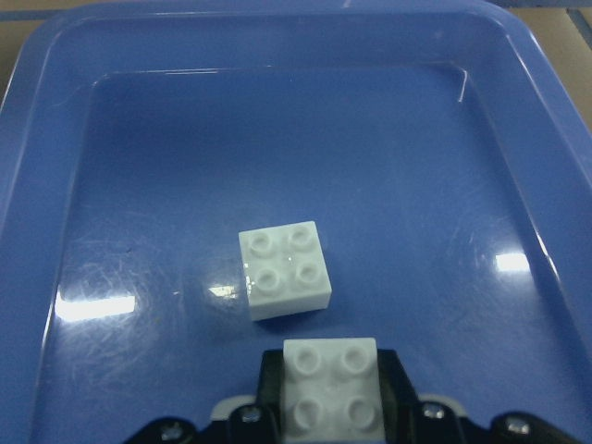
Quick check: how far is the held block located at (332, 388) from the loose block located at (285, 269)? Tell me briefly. Roughly 5 centimeters.
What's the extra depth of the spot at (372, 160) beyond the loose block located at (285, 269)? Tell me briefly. Estimated 6 centimeters.
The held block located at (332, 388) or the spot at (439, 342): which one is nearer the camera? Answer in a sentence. The held block located at (332, 388) sits closer.
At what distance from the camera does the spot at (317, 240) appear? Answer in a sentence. It's 17 centimeters away.
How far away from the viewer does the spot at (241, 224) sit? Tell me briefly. About 20 centimeters.
